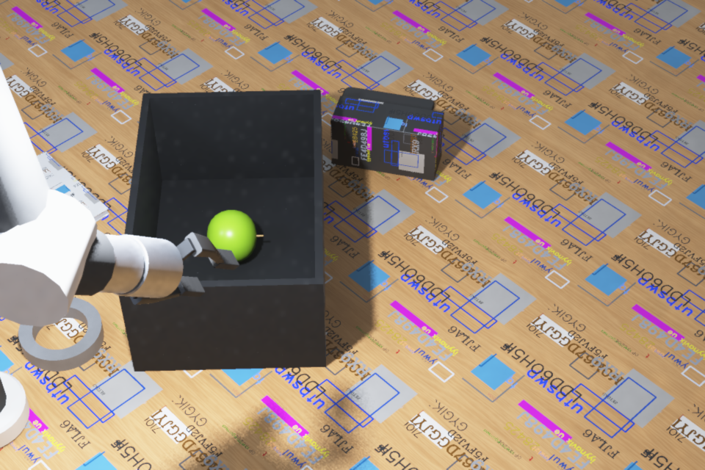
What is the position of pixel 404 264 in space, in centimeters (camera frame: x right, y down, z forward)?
(7.5, 4.2, 189.4)

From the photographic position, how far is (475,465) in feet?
5.43

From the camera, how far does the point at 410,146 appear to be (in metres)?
1.97

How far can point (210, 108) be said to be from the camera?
1.91m

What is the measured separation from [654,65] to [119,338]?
1023mm

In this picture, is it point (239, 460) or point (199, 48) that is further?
point (199, 48)

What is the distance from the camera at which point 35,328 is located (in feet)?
5.90

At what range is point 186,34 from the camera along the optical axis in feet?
7.46

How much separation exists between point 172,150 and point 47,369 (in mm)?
399

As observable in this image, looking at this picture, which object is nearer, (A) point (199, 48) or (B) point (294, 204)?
(B) point (294, 204)

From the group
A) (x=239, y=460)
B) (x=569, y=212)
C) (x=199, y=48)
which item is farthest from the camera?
(x=199, y=48)

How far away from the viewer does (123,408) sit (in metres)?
1.72

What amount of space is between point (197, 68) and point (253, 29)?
14.1cm

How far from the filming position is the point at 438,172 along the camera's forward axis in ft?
6.65

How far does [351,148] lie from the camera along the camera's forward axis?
2.01 meters

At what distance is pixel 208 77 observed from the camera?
219.1 centimetres

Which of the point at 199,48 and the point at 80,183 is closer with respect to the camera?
the point at 80,183

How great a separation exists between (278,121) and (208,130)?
0.11m

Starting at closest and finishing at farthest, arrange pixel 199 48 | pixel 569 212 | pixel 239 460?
pixel 239 460 → pixel 569 212 → pixel 199 48

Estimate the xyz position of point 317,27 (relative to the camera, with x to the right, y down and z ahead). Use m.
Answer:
(-0.061, -0.364, 2.283)

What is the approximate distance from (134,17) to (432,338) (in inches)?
35.00

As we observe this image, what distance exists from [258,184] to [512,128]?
425 mm

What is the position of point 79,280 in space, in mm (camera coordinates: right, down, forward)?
(-248, 42, 1183)
